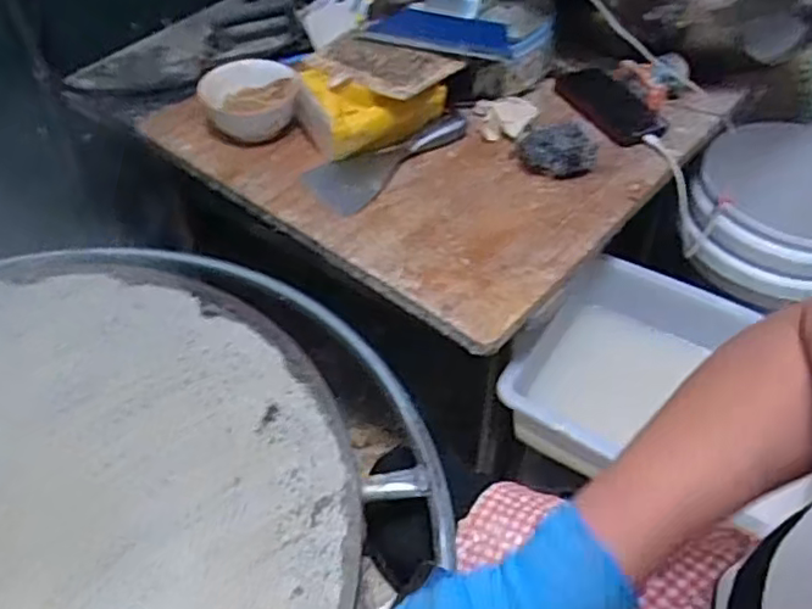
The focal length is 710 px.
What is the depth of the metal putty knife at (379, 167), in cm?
86.6
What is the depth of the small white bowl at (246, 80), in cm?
89.2
